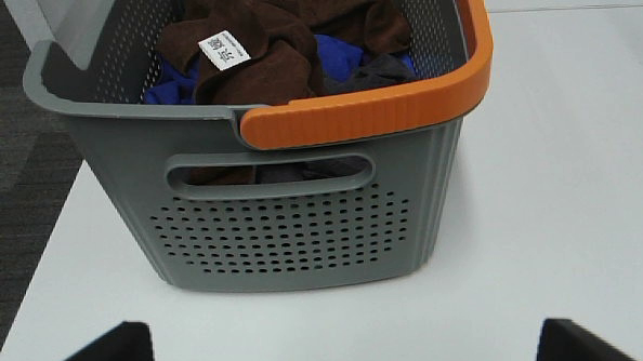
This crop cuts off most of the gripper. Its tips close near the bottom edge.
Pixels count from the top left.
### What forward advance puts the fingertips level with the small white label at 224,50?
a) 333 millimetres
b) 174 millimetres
a

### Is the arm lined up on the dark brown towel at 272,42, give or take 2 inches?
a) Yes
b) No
b

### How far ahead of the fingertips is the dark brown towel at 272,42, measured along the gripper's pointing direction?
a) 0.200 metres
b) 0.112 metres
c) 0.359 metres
c

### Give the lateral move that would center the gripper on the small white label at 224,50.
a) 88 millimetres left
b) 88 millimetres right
a

